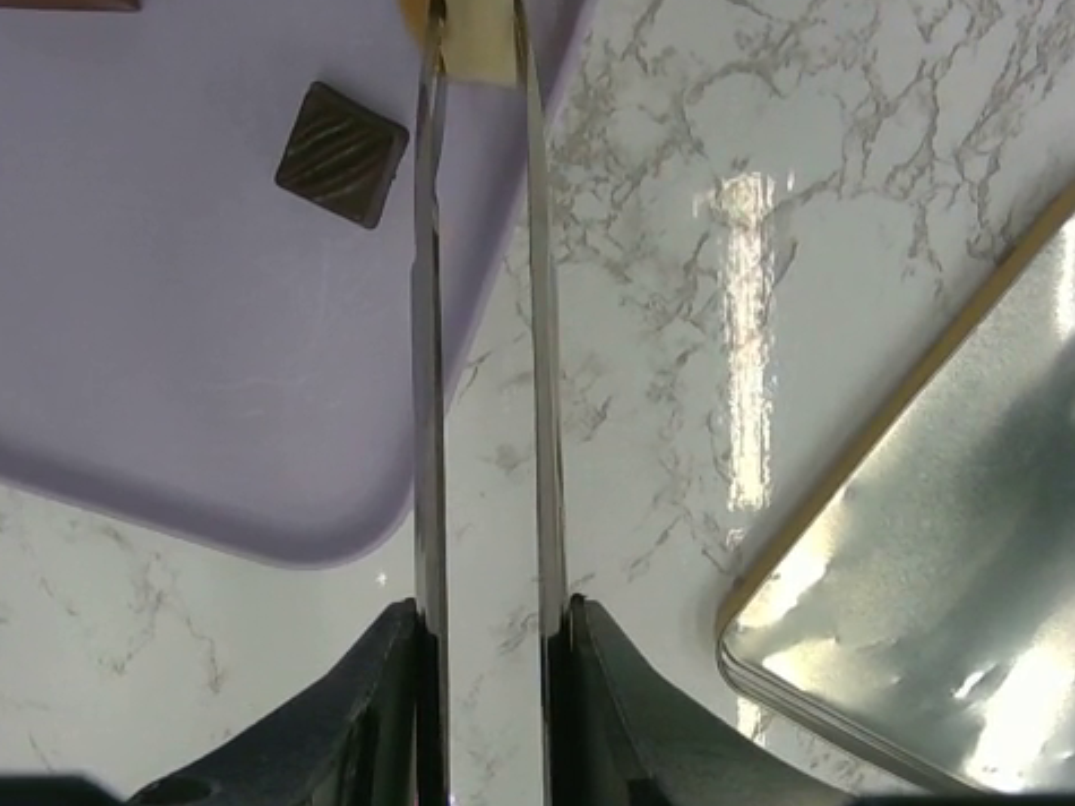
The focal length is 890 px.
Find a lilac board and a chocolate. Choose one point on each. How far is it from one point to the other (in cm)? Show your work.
Lilac board: at (50, 281), depth ≈ 23.4 cm
Chocolate: at (342, 155), depth ≈ 21.4 cm
Gap across the image ≈ 8.5 cm
Depth gap = 23.4 − 21.4 = 2.0 cm
Distance = √(gap across the image² + depth gap²) = √(8.5² + 2.0²) = 8.7 cm
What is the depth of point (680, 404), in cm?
25.7
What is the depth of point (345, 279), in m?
0.237
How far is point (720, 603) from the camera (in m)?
0.285
